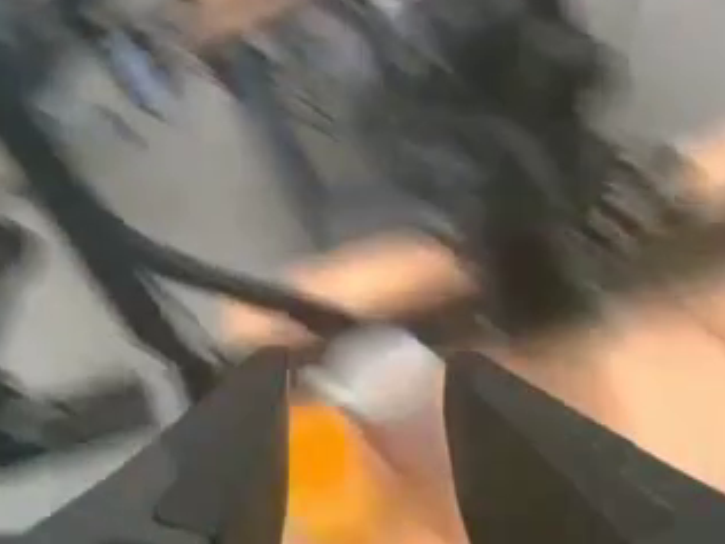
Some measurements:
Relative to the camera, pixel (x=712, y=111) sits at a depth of 223.5 centimeters.
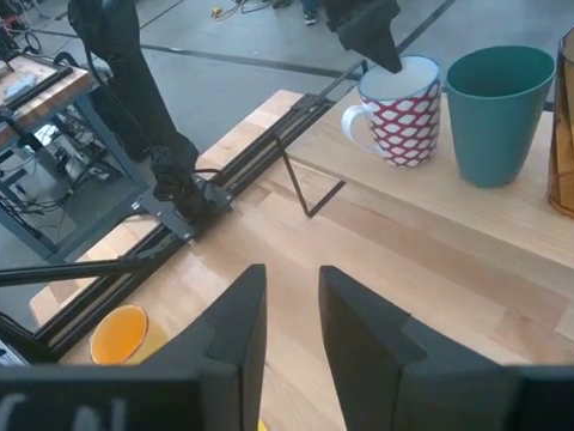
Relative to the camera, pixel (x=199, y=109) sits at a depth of 282.2 centimeters.
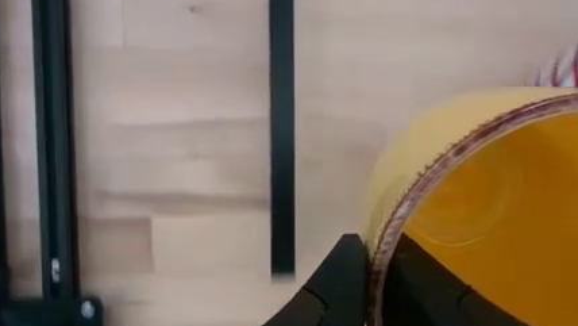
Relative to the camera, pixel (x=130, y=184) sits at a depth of 37.5 centimeters.
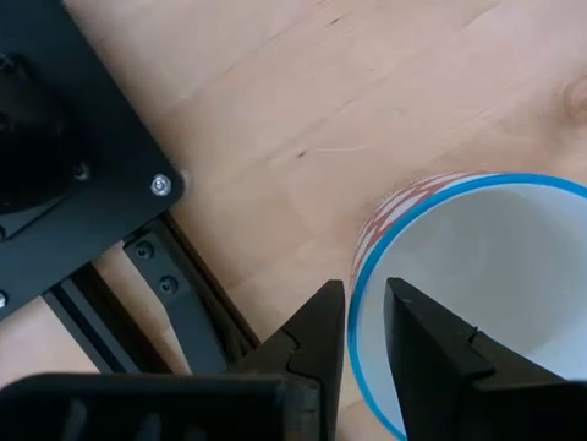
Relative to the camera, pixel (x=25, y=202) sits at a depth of 17.8 centimeters.
